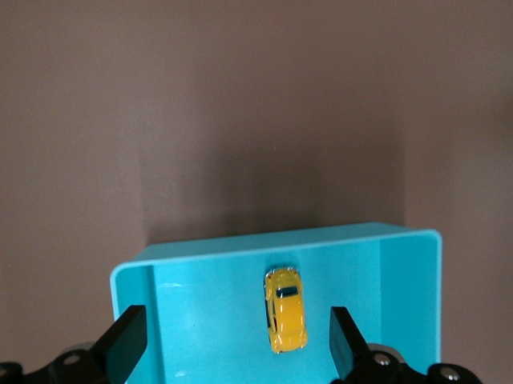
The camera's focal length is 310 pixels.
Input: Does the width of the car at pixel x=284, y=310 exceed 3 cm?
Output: Yes.
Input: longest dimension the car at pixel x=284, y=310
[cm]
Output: 10.0 cm.
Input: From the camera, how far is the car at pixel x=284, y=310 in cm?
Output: 35.8 cm.
